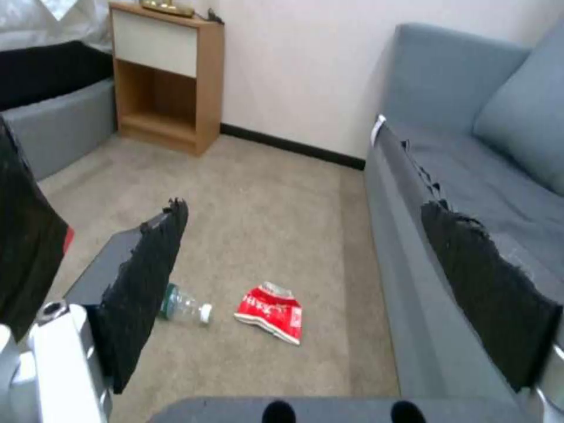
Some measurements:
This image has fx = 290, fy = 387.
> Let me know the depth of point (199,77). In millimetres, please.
1250 mm or so.
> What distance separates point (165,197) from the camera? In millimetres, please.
About 1058 mm from the camera.
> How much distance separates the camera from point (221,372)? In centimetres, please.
Its depth is about 61.4 cm.
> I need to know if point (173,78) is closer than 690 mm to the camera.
no
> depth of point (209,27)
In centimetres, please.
About 126.1 cm from the camera.
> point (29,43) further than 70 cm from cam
yes
